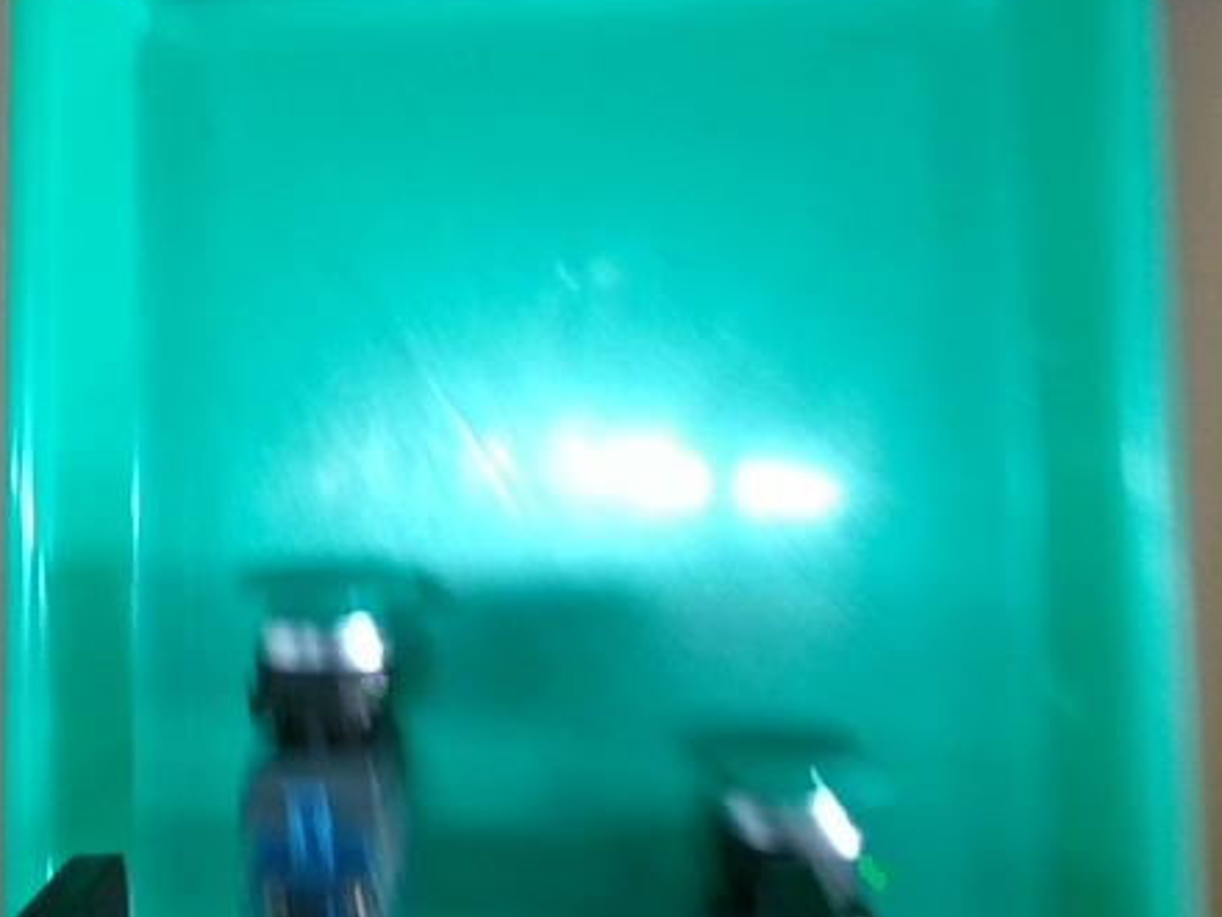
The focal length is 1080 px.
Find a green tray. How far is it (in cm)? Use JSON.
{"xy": [584, 187], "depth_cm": 26.3}
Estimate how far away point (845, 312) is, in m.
0.260
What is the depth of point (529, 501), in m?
0.261
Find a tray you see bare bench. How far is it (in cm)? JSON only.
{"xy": [268, 329], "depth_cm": 26.4}
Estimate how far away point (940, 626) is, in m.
0.258
